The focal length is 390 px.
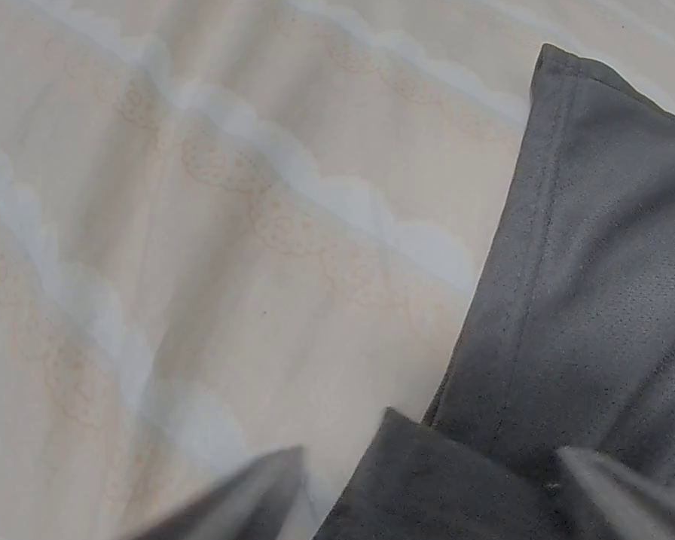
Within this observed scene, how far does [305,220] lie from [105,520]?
0.100 meters

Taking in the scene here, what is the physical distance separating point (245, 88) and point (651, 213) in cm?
15.6

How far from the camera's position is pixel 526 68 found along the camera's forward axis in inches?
5.90

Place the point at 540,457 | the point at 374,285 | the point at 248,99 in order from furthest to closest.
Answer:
1. the point at 248,99
2. the point at 374,285
3. the point at 540,457

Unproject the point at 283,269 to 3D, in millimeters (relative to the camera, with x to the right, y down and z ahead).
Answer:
(-15, 0, 114)

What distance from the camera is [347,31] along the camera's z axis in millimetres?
156

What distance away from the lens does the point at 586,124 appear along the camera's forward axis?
4.79 inches

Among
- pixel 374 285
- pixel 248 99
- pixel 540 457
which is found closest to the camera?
pixel 540 457

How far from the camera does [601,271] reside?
0.102 metres

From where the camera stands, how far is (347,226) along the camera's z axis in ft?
0.391

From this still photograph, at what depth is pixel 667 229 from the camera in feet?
0.349

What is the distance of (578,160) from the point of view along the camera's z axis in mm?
117

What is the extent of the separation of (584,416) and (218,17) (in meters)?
0.206

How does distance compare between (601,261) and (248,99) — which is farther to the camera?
(248,99)

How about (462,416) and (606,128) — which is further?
(606,128)

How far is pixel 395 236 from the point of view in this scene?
0.118 m

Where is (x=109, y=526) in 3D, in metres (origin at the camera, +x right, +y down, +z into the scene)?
(-0.061, 0.064, 0.086)

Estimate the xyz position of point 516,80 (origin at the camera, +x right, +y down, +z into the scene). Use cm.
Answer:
(7.4, -8.3, 14.6)

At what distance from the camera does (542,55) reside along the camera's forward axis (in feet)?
0.445

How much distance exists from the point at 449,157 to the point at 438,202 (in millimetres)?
20

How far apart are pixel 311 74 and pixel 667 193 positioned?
0.475 feet

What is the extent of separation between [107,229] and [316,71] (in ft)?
0.308

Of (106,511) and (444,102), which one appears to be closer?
(106,511)
